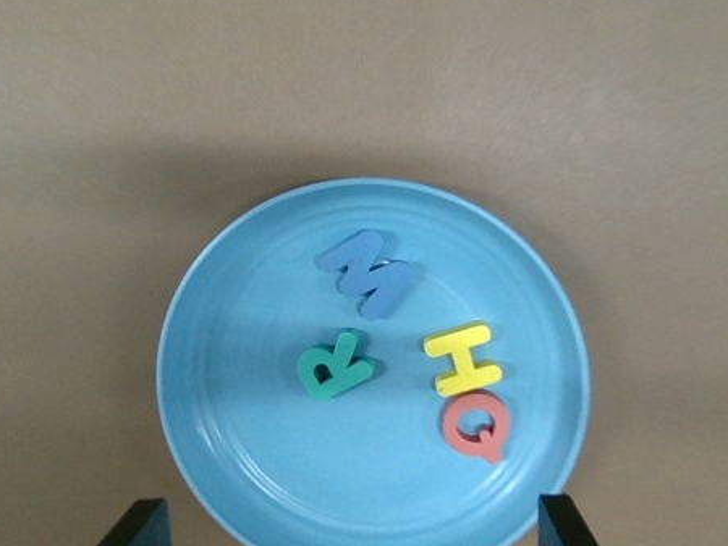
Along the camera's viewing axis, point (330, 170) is 29.3 centimetres out.
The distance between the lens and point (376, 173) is 29.1 centimetres.
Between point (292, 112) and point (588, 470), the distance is 22.5 centimetres.
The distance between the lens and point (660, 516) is 30.4 centimetres.
